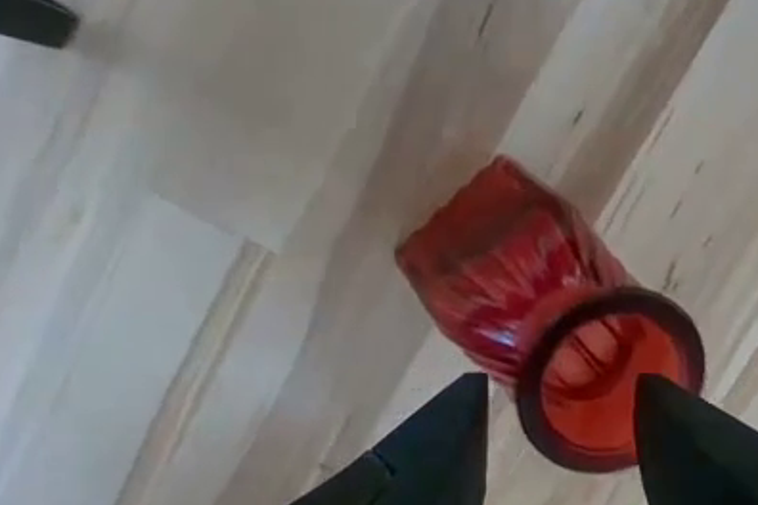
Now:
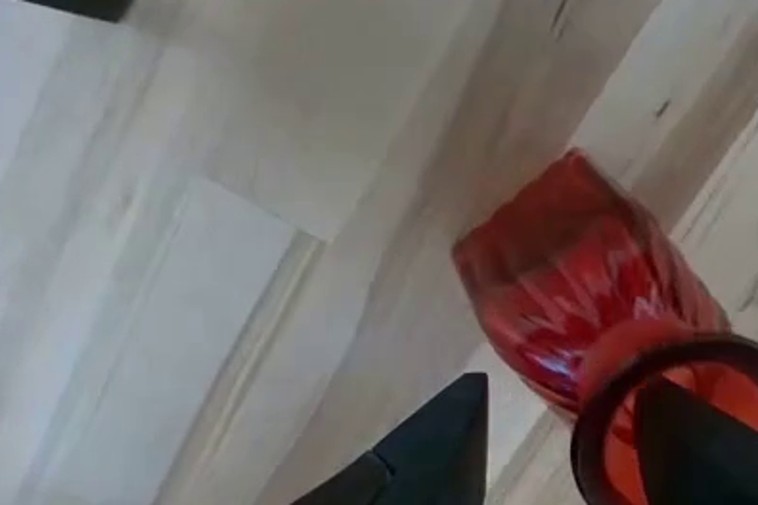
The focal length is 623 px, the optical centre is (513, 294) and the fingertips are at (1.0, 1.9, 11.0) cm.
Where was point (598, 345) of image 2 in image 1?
[532, 312]
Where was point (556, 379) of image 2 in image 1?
[497, 348]
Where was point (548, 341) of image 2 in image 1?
[490, 316]
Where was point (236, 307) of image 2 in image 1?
[187, 319]
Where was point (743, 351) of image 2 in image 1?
[652, 303]
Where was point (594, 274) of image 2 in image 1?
[527, 258]
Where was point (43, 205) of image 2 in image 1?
out of view
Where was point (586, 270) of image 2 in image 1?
[520, 255]
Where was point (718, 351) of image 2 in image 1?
[632, 304]
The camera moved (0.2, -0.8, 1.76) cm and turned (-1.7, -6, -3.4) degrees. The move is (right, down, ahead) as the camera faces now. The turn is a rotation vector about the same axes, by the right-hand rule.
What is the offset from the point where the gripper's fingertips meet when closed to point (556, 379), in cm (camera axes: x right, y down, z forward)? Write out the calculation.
Match in image 1: (497, 348)
Lens distortion: small
With the camera's turn undone = (497, 348) rotated by (1.7, 6, 3.4) degrees = (560, 330)
Shift in y = 330 - 379 = -49 px
Pixels from centre = 330 - 294 = 36 px
Depth = (focal length * move down - pixels from centre * move ahead) / shift = (623 * (-0.8) - 36 * 1.76) / (-49) = (-498.4 - 63.36) / (-49) = -561.76 / (-49) = 11.5 cm
Right of the camera = (x - centre x) * depth / focal length = (556 - 513) * 11.5 / 623 = 0.8 cm
Down from the camera = (y - centre y) * depth / focal length = (379 - 294) * 11.5 / 623 = 1.6 cm
Offset = (right, down, depth) - fingertips = (0.8, 1.6, 11.5) - (1.0, 1.9, 11.0) = (-0.2, -0.3, 0.5) cm
Between the fingers? maybe
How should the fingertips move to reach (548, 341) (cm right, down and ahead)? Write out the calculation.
Match in image 1: (490, 316)
Lens distortion: small
With the camera's turn undone = (490, 316) rotated by (1.7, 6, 3.4) degrees = (555, 298)
Shift in y = 298 - 341 = -43 px
Pixels from centre = 298 - 294 = 4 px
Depth = (focal length * move down - pixels from centre * move ahead) / shift = (623 * (-0.8) - 4 * 1.76) / (-43) = (-498.4 - 7.04) / (-43) = -505.44 / (-43) = 11.8 cm
Right of the camera = (x - centre x) * depth / focal length = (548 - 513) * 11.8 / 623 = 0.7 cm
Down from the camera = (y - centre y) * depth / focal length = (341 - 294) * 11.8 / 623 = 0.9 cm
Offset = (right, down, depth) - fingertips = (0.7, 0.9, 11.8) - (1.0, 1.9, 11.0) = (-0.3, -1.0, 0.8) cm
Between the fingers? maybe
